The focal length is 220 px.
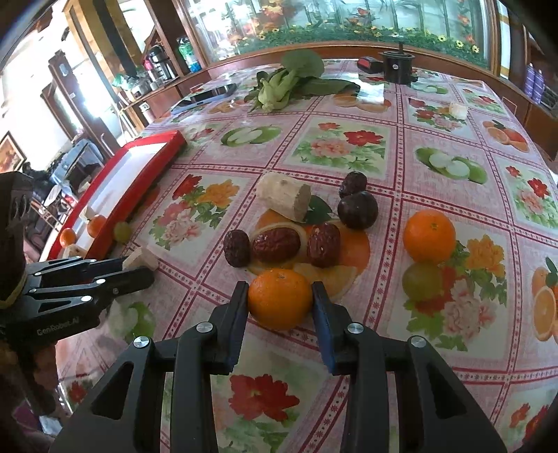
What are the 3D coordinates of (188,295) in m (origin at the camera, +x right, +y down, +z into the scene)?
(-0.067, 0.048, 0.148)

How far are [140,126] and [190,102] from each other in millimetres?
1885

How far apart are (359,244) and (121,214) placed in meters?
0.253

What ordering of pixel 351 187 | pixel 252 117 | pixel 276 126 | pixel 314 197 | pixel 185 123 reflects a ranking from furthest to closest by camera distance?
1. pixel 185 123
2. pixel 252 117
3. pixel 276 126
4. pixel 314 197
5. pixel 351 187

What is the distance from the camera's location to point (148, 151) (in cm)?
32.7

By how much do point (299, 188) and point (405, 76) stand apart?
35.8cm

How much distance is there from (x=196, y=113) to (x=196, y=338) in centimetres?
45.2

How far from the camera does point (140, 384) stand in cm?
4.3

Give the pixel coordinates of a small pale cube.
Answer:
(458,110)

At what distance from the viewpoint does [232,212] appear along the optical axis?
184 millimetres

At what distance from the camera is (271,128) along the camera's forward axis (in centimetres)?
24.8

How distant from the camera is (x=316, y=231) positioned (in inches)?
5.24

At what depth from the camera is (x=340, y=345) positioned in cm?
7.1

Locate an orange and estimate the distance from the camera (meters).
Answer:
(280, 299), 0.100 meters

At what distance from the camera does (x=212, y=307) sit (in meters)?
0.139

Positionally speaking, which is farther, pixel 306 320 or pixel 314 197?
pixel 314 197

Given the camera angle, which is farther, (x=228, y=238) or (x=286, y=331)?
(x=228, y=238)

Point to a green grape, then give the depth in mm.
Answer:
(421, 281), 97 mm

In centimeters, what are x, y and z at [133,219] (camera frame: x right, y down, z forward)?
(-18.1, -1.6, 22.6)

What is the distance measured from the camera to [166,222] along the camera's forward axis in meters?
0.201
